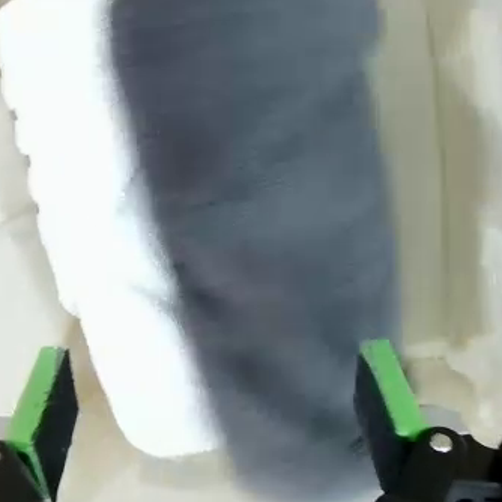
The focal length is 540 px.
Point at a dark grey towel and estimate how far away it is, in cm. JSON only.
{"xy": [244, 32], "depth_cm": 17.5}
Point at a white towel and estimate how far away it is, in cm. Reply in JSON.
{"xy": [50, 42], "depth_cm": 18.4}
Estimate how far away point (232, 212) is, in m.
0.19
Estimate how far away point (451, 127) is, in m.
0.23
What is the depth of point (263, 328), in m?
0.20
